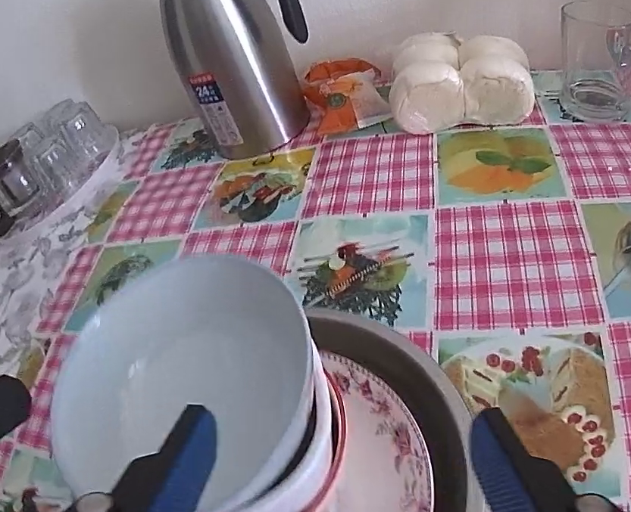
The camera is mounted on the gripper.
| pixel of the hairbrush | not in view |
| can see the orange packet | true |
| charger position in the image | charger not found |
| the spot at column 458, row 210 z-depth (cm) | 38.1 |
